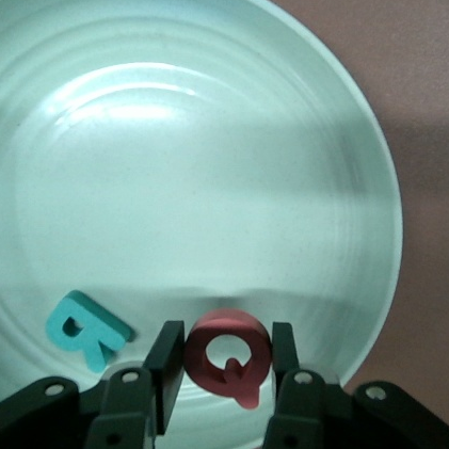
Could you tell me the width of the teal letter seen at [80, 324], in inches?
1.3 in

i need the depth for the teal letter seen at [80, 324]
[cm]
18.4 cm

